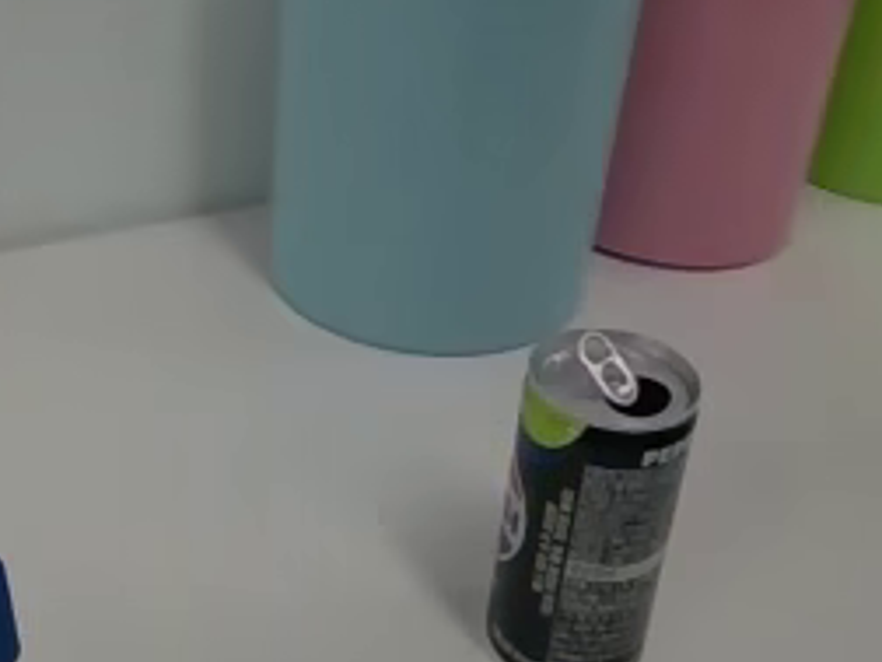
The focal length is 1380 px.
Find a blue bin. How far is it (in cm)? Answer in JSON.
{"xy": [456, 54], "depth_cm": 54.0}
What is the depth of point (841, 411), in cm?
60.2
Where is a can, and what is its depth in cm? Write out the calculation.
Location: (593, 506)
Endpoints: (504, 495), (673, 524)
Apparent size = √((673 - 504)² + (524 - 495)²) = 171 px
Actual size ≈ 5.2 cm
Distance from the camera = focal length × actual size / apparent size = 1380 × 5.2 / 171 = 42.0 cm
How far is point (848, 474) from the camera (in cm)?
55.7
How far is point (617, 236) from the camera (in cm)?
69.6
